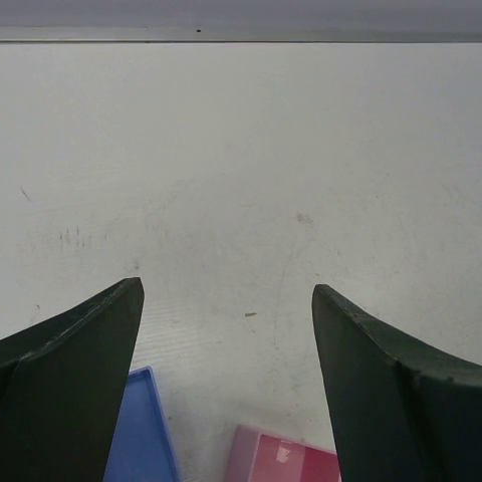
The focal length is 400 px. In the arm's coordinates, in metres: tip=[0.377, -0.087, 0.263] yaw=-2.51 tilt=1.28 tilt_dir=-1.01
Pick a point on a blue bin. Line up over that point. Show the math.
Blue bin: at (142, 454)
Where the gripper would land: (174, 358)
Gap right in the picture: about -0.022 m
Gap up in the picture: about -0.082 m
Picture right, in the arm's axes = (cos(yaw), sin(yaw)) = (cos(-2.51), sin(-2.51)) = (-0.807, -0.590)
Picture up, in the arm's axes = (-sin(yaw), cos(yaw)) = (0.590, -0.807)
Move = gap right * picture right + gap up * picture up = -0.022 * (-0.807, -0.590) + (-0.082) * (0.590, -0.807) = (-0.031, 0.079) m
New position = tip + move = (0.377, -0.087) + (-0.031, 0.079) = (0.346, -0.008) m
Distance to move = sqrt((-0.031)^2 + 0.079^2) = 0.085 m
Lined up already (within 0.02 m)? 0.085 >= 0.02, so no
